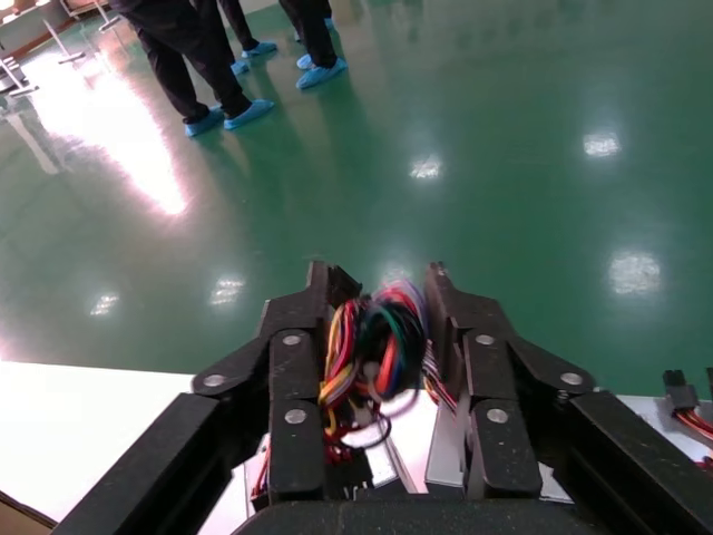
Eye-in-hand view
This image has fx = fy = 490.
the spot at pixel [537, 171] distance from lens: 171.6 cm
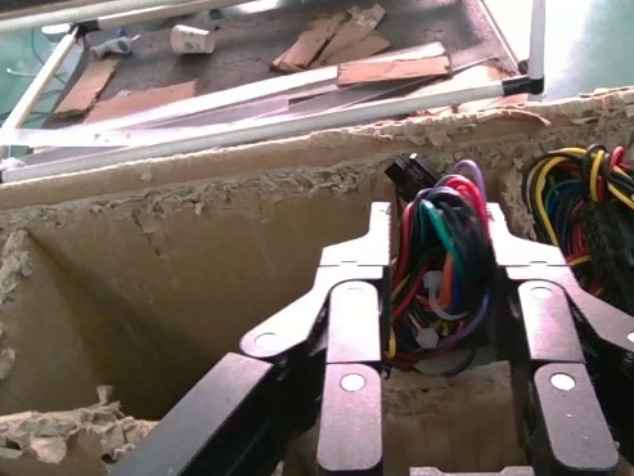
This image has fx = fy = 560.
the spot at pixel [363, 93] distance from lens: 115.5 cm
